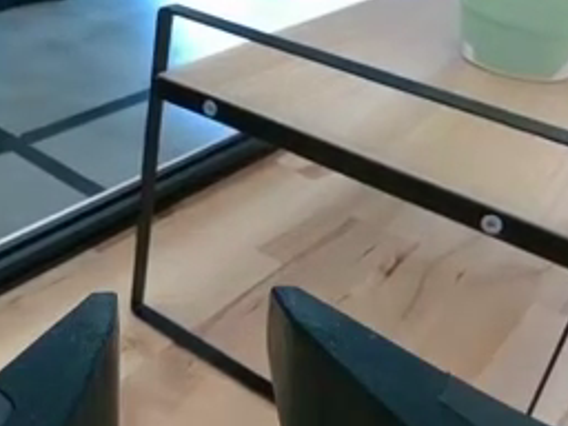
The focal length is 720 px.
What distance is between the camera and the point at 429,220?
1.892 ft

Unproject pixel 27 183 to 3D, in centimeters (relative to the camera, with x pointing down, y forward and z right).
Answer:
(-9.2, 211.3, -78.8)

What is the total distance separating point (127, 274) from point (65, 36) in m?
3.094

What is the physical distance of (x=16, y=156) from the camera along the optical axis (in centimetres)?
224.9

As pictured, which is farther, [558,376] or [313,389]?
[558,376]

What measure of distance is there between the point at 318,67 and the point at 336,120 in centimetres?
6.0

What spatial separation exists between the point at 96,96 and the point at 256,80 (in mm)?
2544

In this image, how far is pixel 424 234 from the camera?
556 millimetres

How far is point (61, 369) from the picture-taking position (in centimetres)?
7.4

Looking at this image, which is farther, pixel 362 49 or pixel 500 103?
pixel 362 49

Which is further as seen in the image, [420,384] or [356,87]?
[356,87]

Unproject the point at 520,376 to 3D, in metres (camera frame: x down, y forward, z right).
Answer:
(0.091, 0.443, 0.128)

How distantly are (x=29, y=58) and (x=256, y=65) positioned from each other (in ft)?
9.409

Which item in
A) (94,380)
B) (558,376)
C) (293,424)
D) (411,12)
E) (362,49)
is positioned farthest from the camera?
(411,12)

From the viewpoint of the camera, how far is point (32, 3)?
11.601ft

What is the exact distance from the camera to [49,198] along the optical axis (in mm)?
2063

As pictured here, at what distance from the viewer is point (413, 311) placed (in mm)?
474

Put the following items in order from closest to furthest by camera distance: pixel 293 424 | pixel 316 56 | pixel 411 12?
1. pixel 293 424
2. pixel 316 56
3. pixel 411 12

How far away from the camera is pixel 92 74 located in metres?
2.931

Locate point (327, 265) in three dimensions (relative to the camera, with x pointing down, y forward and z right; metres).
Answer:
(0.035, 0.499, 0.026)

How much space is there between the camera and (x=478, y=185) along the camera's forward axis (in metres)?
0.299

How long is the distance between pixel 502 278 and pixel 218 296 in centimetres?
19.9

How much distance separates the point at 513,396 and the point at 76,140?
86.29 inches
